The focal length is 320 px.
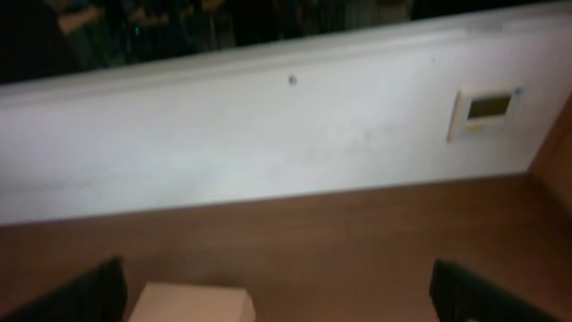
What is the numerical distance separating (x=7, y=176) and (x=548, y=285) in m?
1.238

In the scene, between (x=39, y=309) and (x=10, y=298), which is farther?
(x=10, y=298)

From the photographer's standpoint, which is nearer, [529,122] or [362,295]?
[362,295]

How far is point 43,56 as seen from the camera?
2.298 ft

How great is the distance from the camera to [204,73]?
622 millimetres

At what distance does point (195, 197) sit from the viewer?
856mm

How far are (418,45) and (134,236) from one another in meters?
0.797

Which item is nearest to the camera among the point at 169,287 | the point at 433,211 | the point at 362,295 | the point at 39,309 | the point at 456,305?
the point at 39,309

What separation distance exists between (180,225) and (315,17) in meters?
0.605

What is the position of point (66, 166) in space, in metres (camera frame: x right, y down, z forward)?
(-0.546, 0.013, 0.774)

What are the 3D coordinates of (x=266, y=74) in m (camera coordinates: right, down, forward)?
(-0.038, -0.171, 0.625)

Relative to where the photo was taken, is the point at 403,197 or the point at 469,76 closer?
the point at 469,76

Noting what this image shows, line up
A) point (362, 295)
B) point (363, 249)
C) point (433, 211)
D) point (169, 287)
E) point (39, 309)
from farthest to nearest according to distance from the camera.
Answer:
point (433, 211)
point (363, 249)
point (362, 295)
point (169, 287)
point (39, 309)

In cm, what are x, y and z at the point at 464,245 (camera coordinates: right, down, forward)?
(38.2, 18.1, 68.2)

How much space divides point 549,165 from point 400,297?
507 millimetres

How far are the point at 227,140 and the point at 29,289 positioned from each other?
58.5cm

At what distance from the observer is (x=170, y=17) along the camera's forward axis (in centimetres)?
73.1

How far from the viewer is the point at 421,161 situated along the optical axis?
0.784 m

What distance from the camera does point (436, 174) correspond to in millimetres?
813

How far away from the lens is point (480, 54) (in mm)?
604

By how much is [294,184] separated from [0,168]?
741 millimetres

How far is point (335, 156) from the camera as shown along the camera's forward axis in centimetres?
76.7

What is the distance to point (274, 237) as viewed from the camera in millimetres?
758
